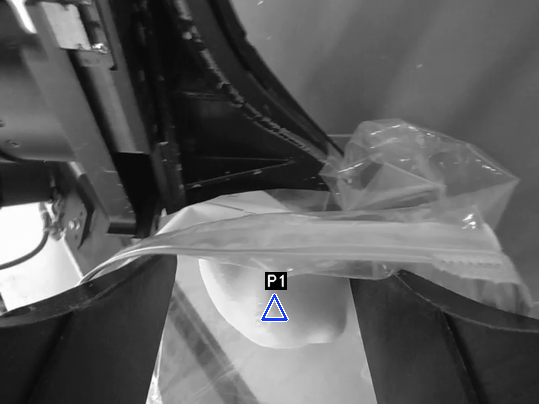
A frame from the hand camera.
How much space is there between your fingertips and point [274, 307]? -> Something like 1.0 in.
